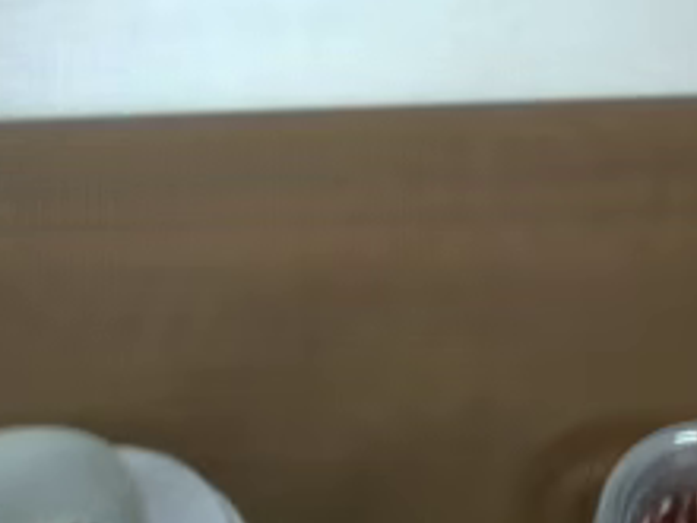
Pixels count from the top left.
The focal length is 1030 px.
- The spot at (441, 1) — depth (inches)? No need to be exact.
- Approximately 24 inches.
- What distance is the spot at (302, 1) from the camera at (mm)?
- Maybe 639 millimetres.
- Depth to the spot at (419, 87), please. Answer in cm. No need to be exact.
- The depth is 66 centimetres.
